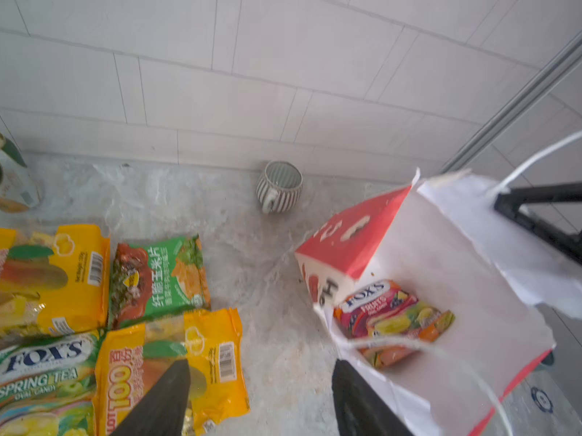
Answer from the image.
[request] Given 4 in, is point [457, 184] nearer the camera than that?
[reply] No
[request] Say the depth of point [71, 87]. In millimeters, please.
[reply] It's roughly 399 mm from the lens.
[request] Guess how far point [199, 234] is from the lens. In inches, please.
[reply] Its depth is about 18.1 in.
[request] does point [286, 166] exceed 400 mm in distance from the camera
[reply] Yes
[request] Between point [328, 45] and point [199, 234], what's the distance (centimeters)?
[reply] Approximately 41.2 cm.
